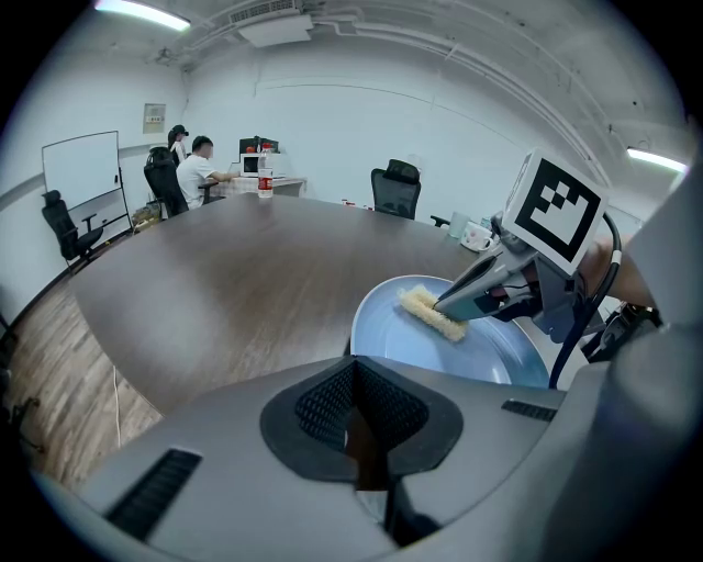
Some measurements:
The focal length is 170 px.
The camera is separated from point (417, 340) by 177 mm.
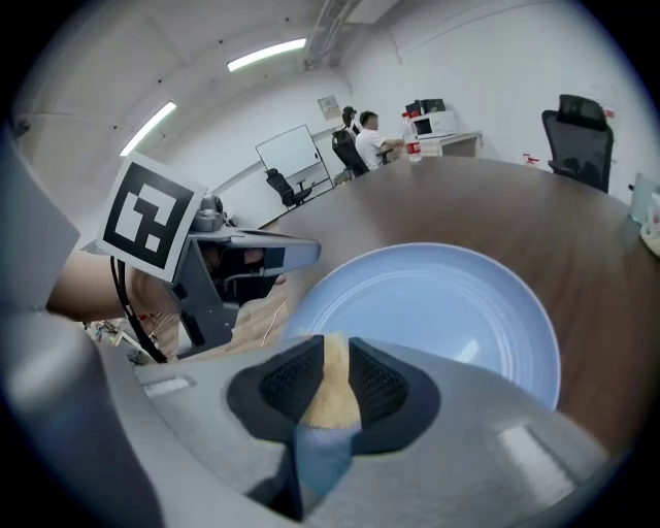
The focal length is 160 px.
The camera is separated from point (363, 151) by 1833 mm.
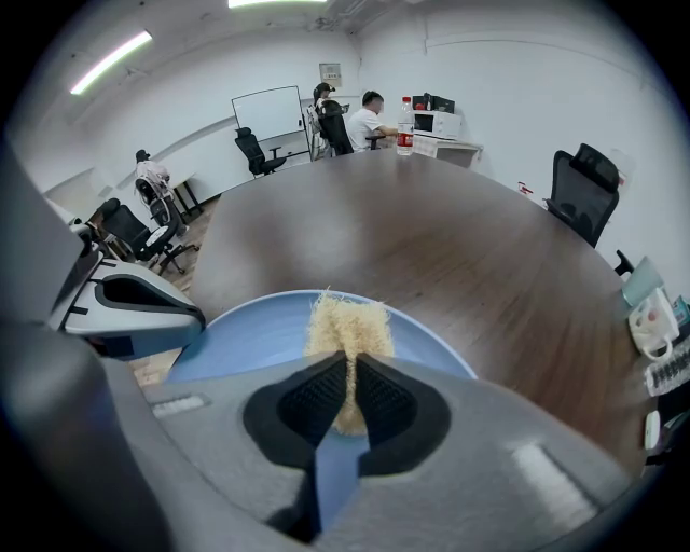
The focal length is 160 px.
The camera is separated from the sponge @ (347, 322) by 118 mm.
